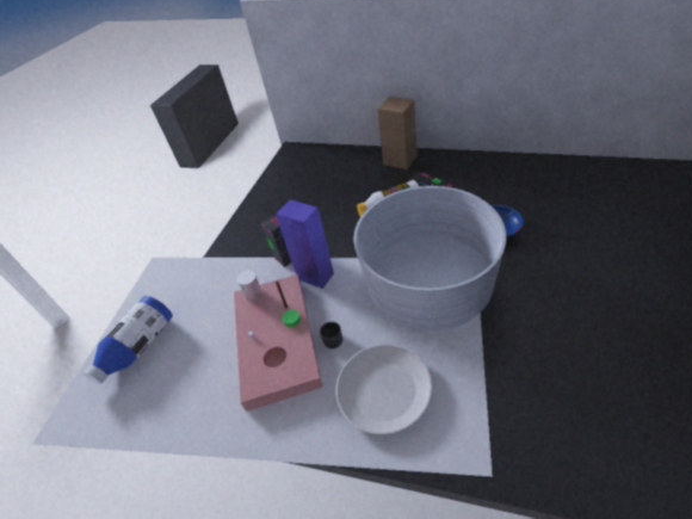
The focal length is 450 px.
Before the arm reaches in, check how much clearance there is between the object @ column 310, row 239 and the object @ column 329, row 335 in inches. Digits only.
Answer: 3.6
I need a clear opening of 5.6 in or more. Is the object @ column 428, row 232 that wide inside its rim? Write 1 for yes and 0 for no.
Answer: 1
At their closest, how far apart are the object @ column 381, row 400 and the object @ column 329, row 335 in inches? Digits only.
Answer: 1.4
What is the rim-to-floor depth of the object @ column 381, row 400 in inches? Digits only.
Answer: 0.6
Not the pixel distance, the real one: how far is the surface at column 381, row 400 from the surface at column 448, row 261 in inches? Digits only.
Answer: 10.9
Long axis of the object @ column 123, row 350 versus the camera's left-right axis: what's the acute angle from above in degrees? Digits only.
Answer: 65
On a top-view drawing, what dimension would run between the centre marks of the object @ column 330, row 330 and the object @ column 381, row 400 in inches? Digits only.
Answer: 4.7
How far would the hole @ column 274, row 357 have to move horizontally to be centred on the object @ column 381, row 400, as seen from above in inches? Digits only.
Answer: 6.5
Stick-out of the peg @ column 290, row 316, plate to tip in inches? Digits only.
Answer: 0.4
